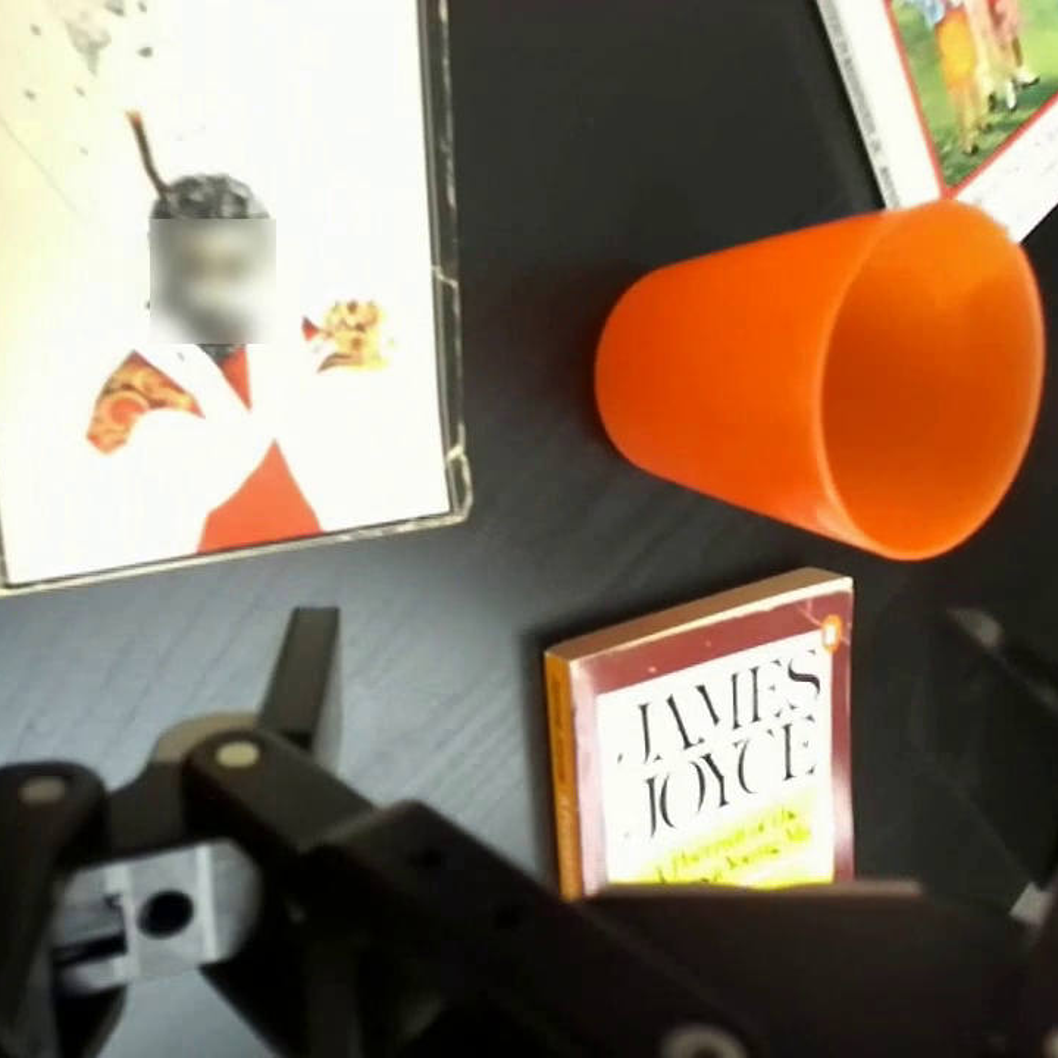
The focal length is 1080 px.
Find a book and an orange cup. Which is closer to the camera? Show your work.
Book: at (701, 692), depth ≈ 31.0 cm
Orange cup: at (819, 369), depth ≈ 21.1 cm
Depths: 21.1 < 31.0
Answer: orange cup
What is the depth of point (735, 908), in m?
0.094
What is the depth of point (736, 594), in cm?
32.5
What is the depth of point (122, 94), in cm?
21.5
